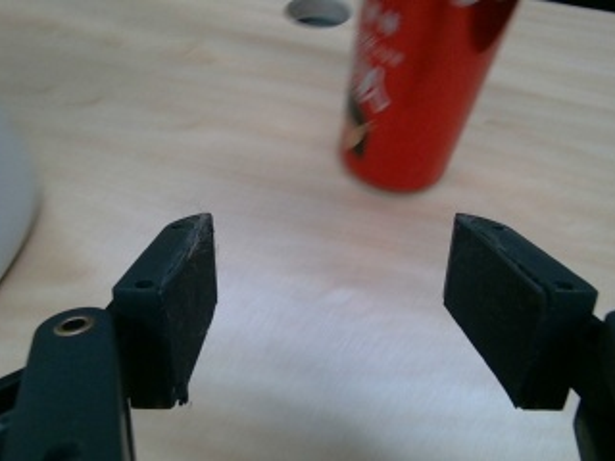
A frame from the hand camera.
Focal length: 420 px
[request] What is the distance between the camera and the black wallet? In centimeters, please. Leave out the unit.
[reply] not in the image
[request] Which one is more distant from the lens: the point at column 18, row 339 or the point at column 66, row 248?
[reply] point at column 66, row 248
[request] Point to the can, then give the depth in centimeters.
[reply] column 419, row 87, 16.7 cm
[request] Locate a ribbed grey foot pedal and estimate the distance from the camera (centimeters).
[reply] no ribbed grey foot pedal in this image
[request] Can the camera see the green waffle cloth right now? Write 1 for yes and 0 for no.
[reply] 0
